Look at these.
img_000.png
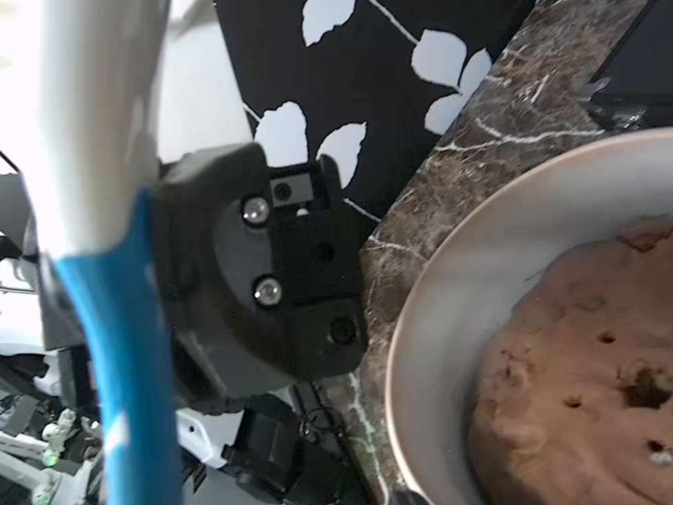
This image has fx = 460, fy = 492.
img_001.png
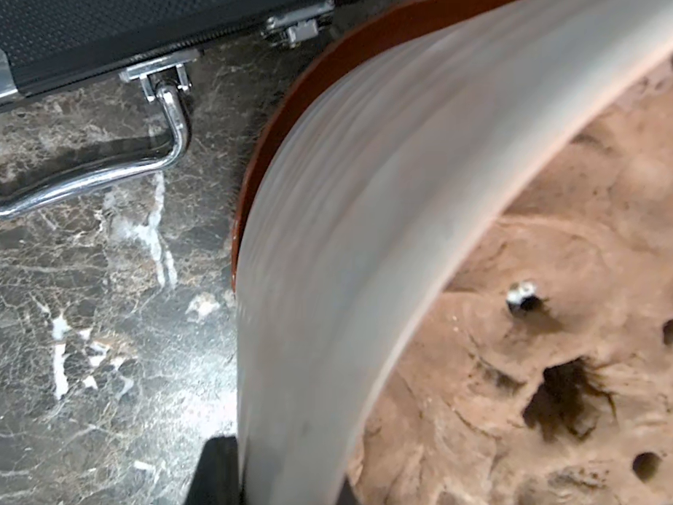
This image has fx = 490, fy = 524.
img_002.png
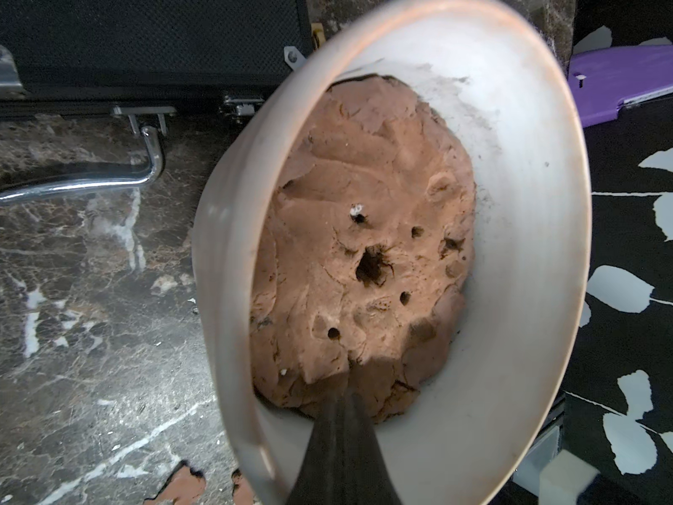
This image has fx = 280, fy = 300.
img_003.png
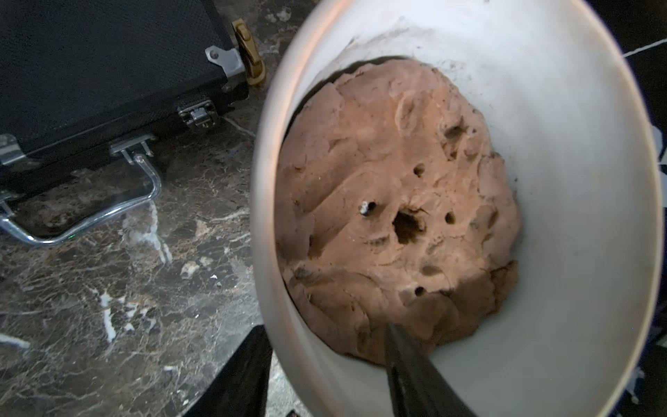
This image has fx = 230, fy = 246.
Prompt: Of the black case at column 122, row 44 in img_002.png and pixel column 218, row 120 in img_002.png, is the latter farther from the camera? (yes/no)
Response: Yes.

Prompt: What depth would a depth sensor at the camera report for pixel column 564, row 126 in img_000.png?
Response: 545 mm.

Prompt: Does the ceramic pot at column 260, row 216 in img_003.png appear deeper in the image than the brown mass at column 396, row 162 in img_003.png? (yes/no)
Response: No.

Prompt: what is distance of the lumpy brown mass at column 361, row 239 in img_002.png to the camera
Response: 121 mm.

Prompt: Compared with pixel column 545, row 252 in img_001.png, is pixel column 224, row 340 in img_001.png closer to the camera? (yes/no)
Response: No.

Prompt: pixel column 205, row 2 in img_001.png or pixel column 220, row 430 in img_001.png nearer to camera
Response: Pixel column 205, row 2 in img_001.png.

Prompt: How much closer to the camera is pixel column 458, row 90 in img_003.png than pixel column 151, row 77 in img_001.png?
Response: 40 mm.

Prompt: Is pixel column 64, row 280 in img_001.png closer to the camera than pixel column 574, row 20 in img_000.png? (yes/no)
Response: Yes.

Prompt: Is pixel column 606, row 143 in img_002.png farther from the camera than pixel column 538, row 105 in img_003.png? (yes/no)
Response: Yes.

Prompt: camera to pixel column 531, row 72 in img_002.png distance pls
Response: 98 mm.

